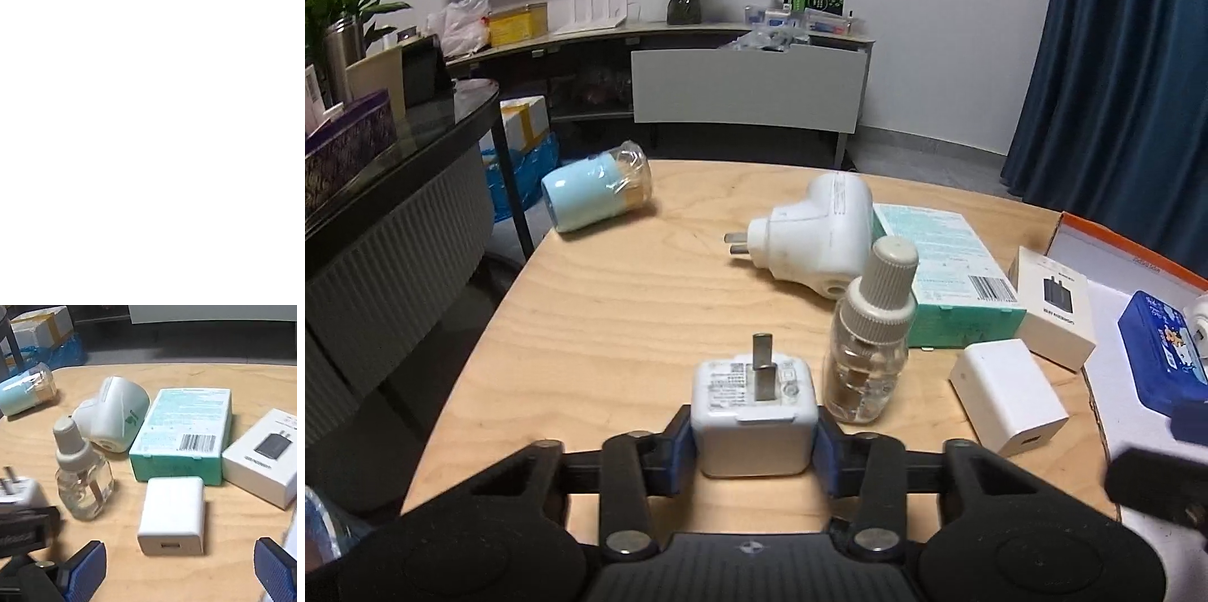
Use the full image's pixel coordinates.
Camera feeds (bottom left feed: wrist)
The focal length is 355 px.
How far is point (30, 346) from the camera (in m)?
1.159
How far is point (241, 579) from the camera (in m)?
0.209
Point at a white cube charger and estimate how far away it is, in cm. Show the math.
Position in the image: (173, 516)
Endpoints: (171, 477), (171, 555)
Apparent size = 555 − 477 = 78 px
Physical size ≈ 5.3 cm
Distance from the camera = focal length × physical size ÷ apparent size = 355 × 5.3 ÷ 78 = 24.1 cm
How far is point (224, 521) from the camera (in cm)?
24.8
